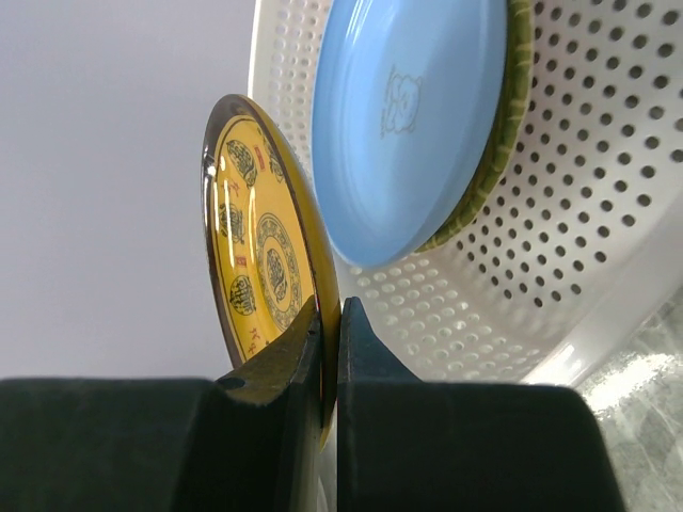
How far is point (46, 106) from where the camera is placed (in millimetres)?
451

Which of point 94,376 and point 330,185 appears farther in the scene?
point 94,376

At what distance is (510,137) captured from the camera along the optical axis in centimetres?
18.4

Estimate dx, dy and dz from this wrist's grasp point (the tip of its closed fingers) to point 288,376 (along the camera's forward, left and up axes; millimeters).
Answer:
(-70, 6, -5)

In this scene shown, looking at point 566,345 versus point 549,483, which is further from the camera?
point 566,345

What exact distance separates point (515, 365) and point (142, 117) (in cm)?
49.9

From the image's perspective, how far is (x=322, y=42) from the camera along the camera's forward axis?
0.995 feet

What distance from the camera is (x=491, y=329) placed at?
0.817 ft

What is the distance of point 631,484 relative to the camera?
0.20 meters

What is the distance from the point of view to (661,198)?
175 mm

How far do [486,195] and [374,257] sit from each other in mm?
72

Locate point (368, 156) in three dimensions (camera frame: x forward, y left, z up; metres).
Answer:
(0.287, -0.013, 0.067)

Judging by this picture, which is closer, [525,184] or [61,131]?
[525,184]

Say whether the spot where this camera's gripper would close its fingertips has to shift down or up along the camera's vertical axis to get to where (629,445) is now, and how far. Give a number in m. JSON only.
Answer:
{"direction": "down", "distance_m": 0.074}

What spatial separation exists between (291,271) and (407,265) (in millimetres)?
132

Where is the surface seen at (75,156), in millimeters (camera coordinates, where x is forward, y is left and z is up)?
(501, 332, 118)

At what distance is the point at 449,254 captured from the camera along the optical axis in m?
0.29

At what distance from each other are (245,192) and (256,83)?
0.21m

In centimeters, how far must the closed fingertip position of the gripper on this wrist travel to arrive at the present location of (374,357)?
6.1

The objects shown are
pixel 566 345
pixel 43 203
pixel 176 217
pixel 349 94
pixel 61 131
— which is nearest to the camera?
pixel 566 345

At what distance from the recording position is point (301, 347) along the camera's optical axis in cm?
9.6

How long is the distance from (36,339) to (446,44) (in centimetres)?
75.6

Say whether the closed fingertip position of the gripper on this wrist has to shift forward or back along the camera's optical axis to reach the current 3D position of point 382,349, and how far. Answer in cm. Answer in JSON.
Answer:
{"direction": "back", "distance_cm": 5.4}

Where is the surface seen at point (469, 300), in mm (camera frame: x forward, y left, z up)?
(266, -76, -30)

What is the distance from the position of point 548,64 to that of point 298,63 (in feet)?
0.73

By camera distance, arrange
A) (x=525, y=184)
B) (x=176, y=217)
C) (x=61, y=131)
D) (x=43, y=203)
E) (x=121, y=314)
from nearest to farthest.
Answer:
(x=525, y=184) < (x=61, y=131) < (x=43, y=203) < (x=176, y=217) < (x=121, y=314)

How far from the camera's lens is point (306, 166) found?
36.7cm
